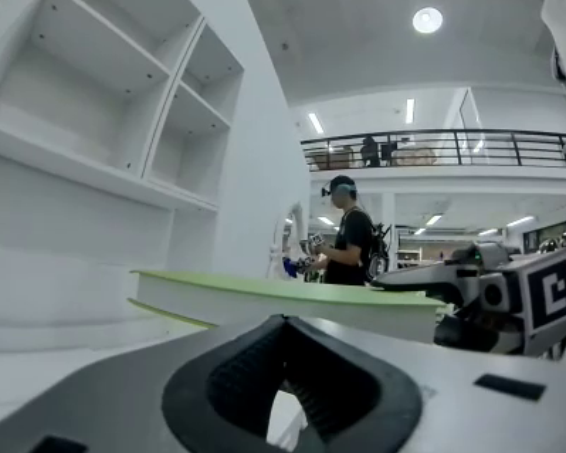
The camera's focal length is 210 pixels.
Next: depth of the spot at (284, 195) minus depth of the spot at (196, 63).
A: 17.3 centimetres
B: 32.0 centimetres
C: 59.5 centimetres
D: 110.4 centimetres
D
Let me know the depth of the spot at (383, 144).
A: 763.5 centimetres
B: 433.6 centimetres
C: 1344.3 centimetres
D: 2366.9 centimetres
B
What's the distance to the spot at (128, 210) from the camera position?
A: 89.8 centimetres
B: 125.8 centimetres
C: 176.2 centimetres
D: 64.1 centimetres
D
What's the depth of the spot at (207, 165) in this frame?
A: 74.3 centimetres
B: 35.8 centimetres
C: 8.3 centimetres
D: 17.3 centimetres
A
What's the z-distance of the spot at (231, 118) from the camera?
A: 206.5 centimetres
B: 123.4 centimetres
C: 73.8 centimetres
C
